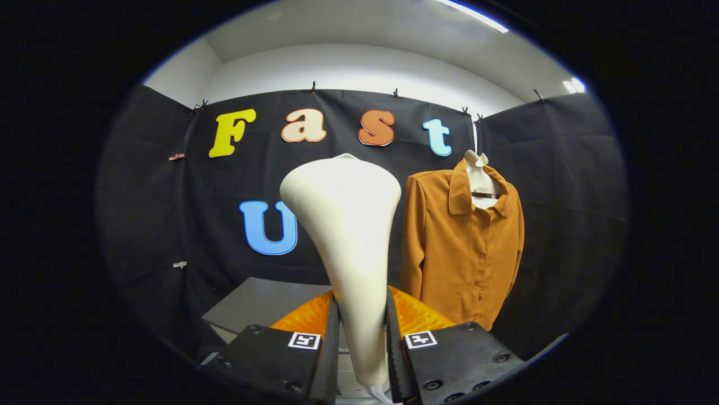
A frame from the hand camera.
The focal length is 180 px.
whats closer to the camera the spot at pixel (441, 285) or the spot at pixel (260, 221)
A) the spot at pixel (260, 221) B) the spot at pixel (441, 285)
B)
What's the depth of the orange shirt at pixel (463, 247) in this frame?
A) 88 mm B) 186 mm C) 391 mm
C)
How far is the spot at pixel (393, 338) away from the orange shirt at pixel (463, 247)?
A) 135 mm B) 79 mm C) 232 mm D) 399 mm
D)
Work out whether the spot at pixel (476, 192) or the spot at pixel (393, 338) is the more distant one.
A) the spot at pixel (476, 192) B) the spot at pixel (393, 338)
A)
